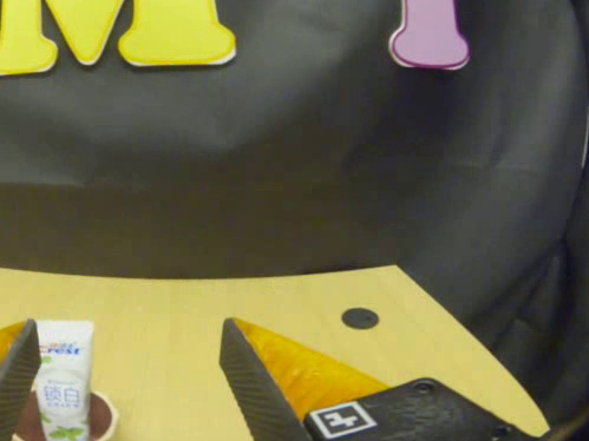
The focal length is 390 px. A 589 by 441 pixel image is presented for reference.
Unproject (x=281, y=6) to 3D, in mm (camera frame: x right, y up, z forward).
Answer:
(8, 302, 419)

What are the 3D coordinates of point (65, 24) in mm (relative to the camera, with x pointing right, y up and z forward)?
(-276, 290, 361)

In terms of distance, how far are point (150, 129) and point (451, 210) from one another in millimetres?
507

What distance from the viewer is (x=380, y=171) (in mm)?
559

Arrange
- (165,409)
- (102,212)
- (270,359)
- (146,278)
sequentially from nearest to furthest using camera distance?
1. (270,359)
2. (165,409)
3. (102,212)
4. (146,278)

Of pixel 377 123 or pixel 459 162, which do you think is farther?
pixel 459 162

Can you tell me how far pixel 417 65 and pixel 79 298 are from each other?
0.594 meters

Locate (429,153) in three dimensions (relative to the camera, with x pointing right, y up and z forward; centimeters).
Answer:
(21.8, 10.3, 56.4)

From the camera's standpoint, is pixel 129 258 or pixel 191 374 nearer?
pixel 191 374

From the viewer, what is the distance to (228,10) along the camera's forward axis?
408 millimetres

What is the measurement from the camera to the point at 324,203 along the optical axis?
56.3 cm

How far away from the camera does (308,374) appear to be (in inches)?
4.57

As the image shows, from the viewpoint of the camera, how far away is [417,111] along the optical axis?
0.524 meters

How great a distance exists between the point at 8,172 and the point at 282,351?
495 mm

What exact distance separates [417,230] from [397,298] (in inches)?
5.35

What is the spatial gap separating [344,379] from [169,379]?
1.022 feet

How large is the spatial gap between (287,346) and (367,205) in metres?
0.473

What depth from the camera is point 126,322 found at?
0.437 metres

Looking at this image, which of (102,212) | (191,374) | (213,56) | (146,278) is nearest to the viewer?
(191,374)

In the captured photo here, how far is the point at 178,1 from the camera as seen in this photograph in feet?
1.274

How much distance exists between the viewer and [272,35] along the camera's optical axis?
1.418 ft

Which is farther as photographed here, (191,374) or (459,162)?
(459,162)

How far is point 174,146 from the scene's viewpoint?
1.515 ft
